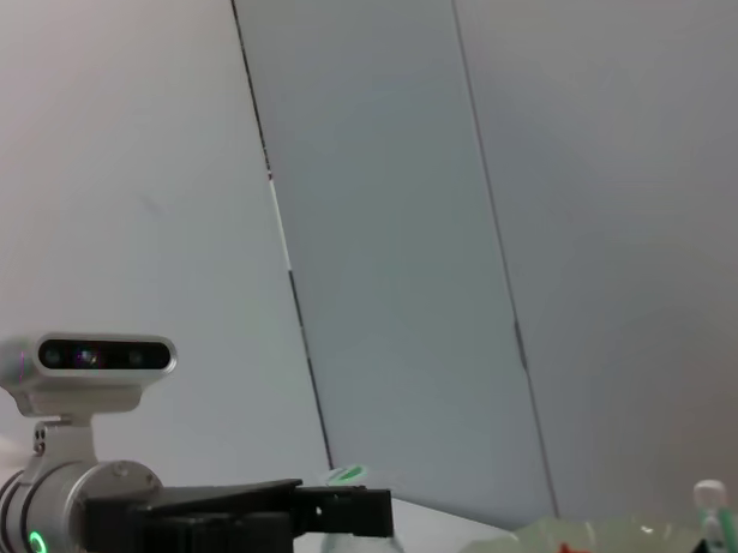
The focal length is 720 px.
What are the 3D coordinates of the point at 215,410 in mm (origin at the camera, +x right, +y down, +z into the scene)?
(-202, 177, 959)

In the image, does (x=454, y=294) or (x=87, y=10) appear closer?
(x=454, y=294)

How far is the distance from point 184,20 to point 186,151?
17.8 cm

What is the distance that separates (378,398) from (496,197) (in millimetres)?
336

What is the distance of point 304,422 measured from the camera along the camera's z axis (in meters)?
1.024

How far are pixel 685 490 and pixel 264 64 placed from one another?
73.5 centimetres

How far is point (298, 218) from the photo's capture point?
3.261ft

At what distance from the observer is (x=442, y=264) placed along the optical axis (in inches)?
30.47

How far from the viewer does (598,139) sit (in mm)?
595

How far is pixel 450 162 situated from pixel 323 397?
43.1cm

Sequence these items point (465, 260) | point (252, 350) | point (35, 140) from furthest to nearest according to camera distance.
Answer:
point (252, 350) → point (35, 140) → point (465, 260)

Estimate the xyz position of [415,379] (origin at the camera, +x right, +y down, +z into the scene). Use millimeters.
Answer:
(55, 120, 845)

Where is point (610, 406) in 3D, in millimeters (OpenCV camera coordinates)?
(208, 112, 629)

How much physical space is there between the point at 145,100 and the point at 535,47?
535 millimetres

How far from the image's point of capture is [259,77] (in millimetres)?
1013

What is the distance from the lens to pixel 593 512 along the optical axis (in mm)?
662

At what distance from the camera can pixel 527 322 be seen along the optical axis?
69.1 cm

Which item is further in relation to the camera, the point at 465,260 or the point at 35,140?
the point at 35,140

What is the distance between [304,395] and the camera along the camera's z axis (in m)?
1.028

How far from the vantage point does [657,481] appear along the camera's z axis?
602 mm

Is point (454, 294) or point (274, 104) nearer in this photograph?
point (454, 294)

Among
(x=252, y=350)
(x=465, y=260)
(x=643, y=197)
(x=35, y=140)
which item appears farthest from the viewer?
(x=252, y=350)

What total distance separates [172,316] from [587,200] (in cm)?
55.7
